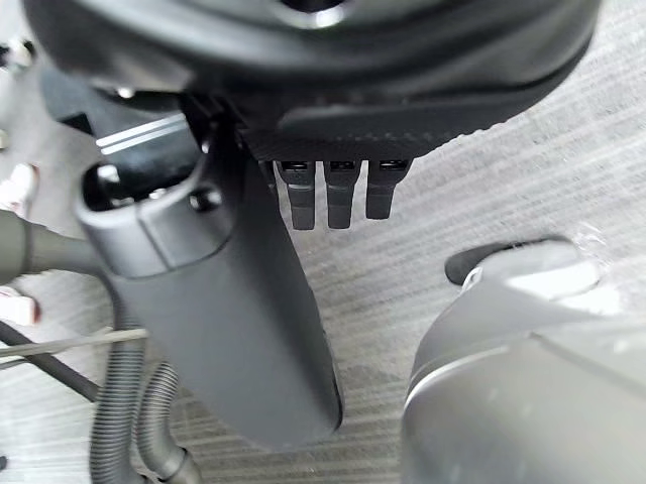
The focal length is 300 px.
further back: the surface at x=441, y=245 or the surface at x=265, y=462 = surface at x=265, y=462
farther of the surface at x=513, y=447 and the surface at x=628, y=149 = surface at x=628, y=149
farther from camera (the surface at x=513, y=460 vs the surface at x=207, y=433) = surface at x=207, y=433
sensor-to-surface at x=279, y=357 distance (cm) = 7
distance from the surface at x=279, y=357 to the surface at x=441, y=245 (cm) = 56
